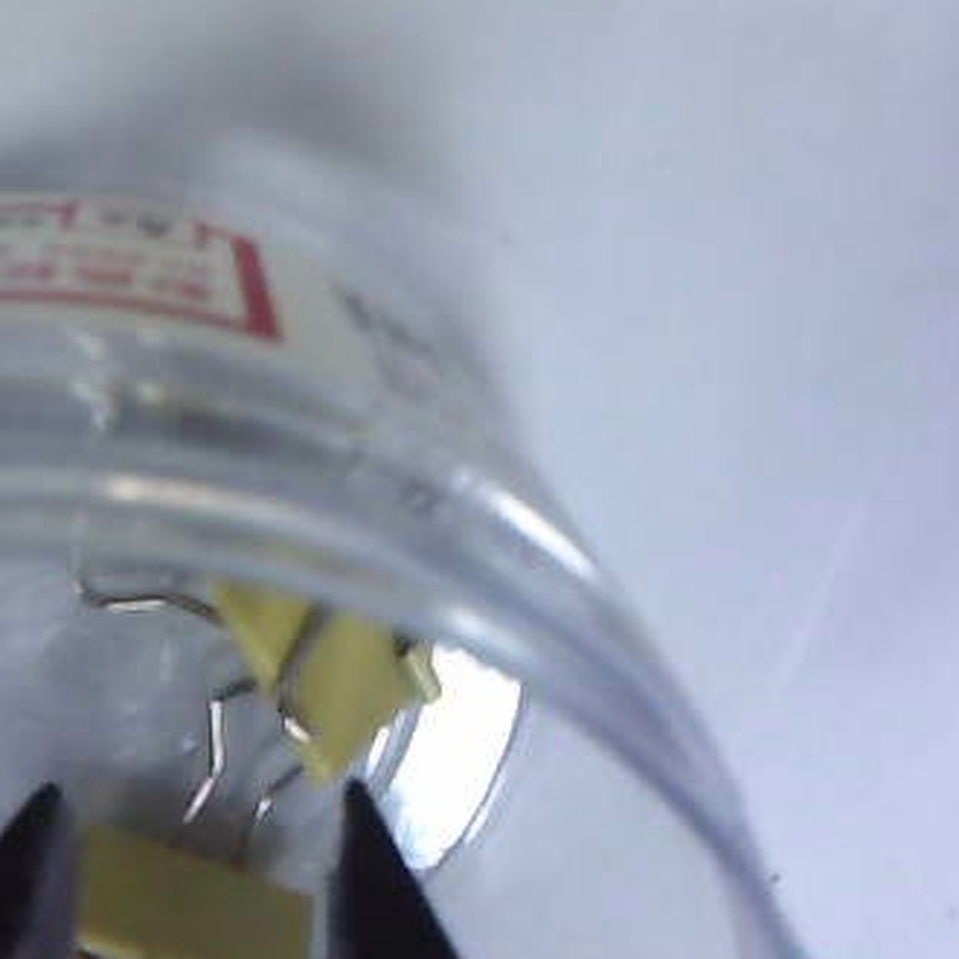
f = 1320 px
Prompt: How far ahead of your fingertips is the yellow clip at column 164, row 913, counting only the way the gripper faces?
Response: Close to 0.7 inches.

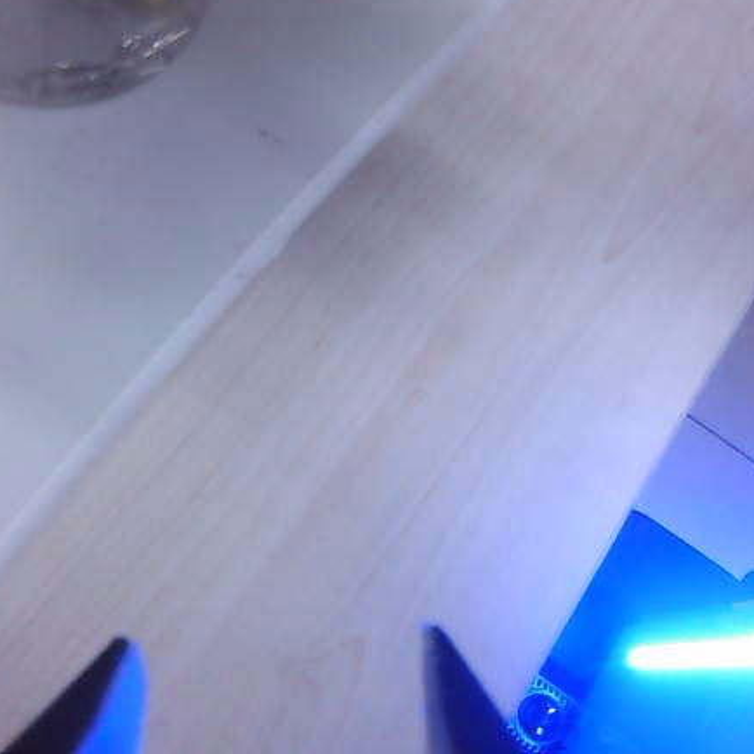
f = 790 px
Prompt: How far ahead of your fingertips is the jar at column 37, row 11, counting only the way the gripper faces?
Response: Close to 7.9 inches.

